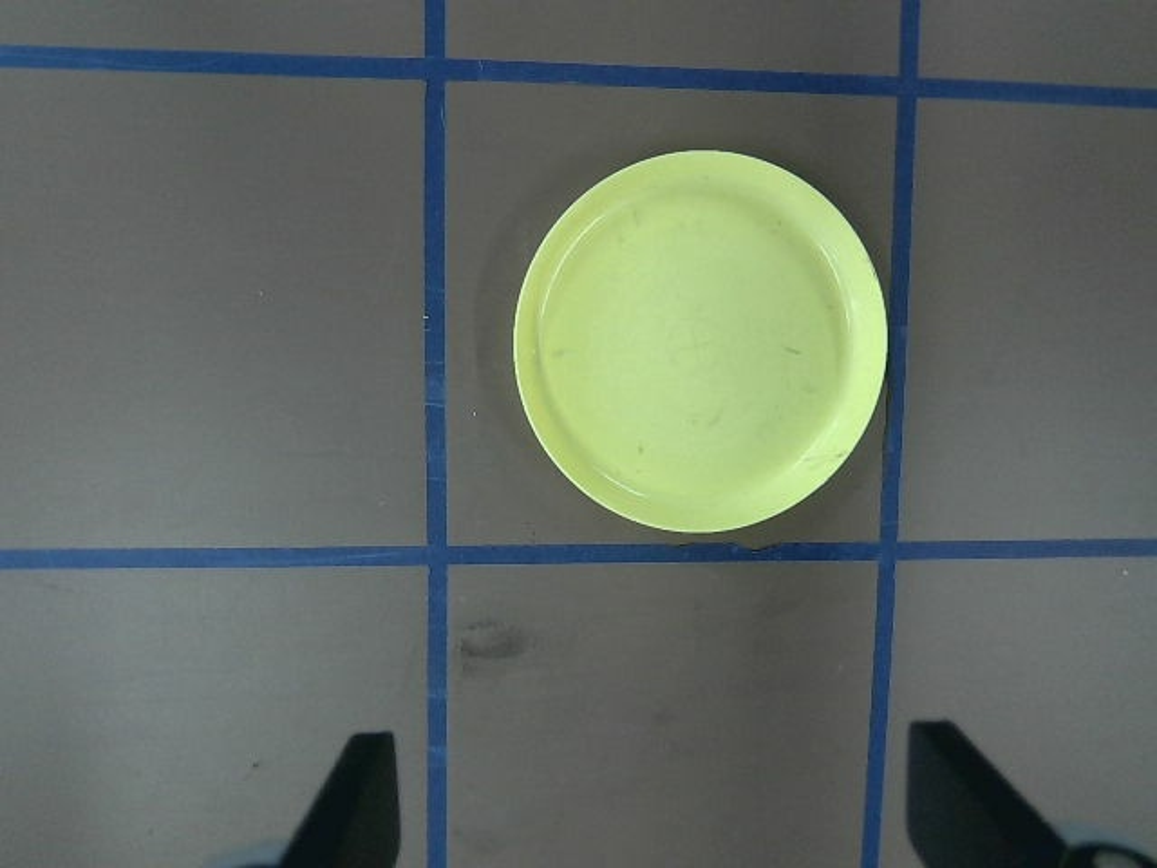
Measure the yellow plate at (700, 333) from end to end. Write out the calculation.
Real size ≈ 18.7 cm
Endpoints: (699, 152), (699, 530)
Size in pixels = 530 − 152 = 378 px
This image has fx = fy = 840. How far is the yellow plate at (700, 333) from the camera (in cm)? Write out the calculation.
Depth = focal length × real size / size in pixels = 840 × 18.7 / 378 = 41.6 cm
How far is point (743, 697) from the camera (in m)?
0.452
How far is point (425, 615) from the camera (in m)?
0.432
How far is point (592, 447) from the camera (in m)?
0.425
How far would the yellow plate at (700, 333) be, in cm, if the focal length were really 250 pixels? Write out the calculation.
Depth = focal length × real size / size in pixels = 250 × 18.7 / 378 = 12.4 cm
